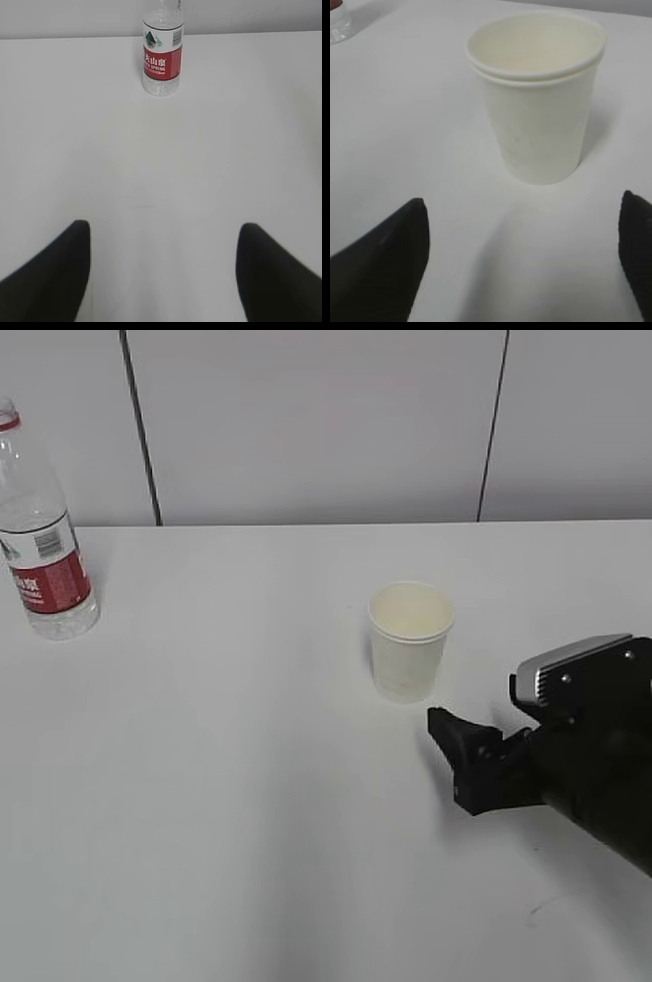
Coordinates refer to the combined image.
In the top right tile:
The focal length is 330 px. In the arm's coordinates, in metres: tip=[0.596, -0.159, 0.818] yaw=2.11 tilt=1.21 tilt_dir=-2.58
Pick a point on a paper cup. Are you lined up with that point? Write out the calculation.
Paper cup: at (537, 93)
Spot straight below the gripper: (530, 287)
Offset right in the image ≈ 0.008 m
Offset up in the image ≈ 0.066 m
Image right, in the arm's axes = (cos(yaw), sin(yaw)) = (cos(2.11), sin(2.11)) = (-0.513, 0.858)
Image up, in the arm's axes = (-sin(yaw), cos(yaw)) = (-0.858, -0.513)
Move = offset right × image right + offset up × image up = 0.008 × (-0.513, 0.858) + 0.066 × (-0.858, -0.513) = (-0.061, -0.027) m
Target = tip + move = (0.596, -0.159) + (-0.061, -0.027) = (0.535, -0.186) m
Distance to move = √((-0.061)² + (-0.027)²) = 0.067 m
Lined up (within 0.02 m)? 0.067 ≥ 0.02, so no
